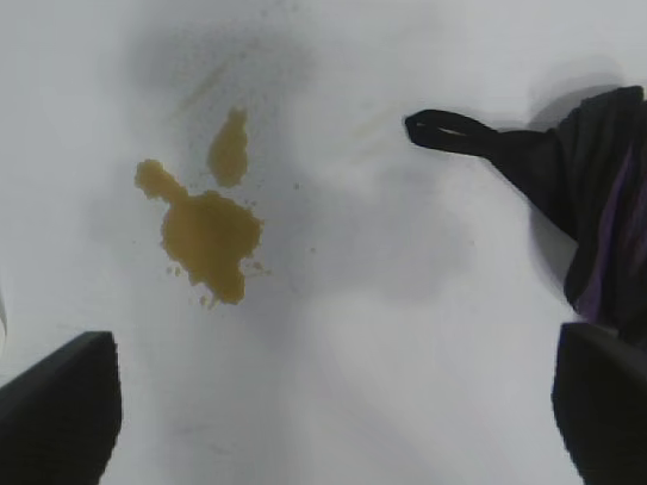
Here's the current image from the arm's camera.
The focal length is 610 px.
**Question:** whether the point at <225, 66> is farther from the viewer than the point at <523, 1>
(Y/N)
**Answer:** Y

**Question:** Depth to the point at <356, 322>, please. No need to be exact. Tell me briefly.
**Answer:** It's 12 inches away.

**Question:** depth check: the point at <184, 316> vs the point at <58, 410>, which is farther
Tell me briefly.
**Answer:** Farther: the point at <184, 316>

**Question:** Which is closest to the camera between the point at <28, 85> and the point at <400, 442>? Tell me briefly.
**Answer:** It looks like the point at <400, 442> is nearer.

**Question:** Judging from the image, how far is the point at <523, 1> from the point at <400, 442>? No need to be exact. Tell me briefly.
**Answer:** Approximately 8 inches.

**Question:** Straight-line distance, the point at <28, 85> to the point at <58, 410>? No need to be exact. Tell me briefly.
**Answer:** Best guess: 12 inches.

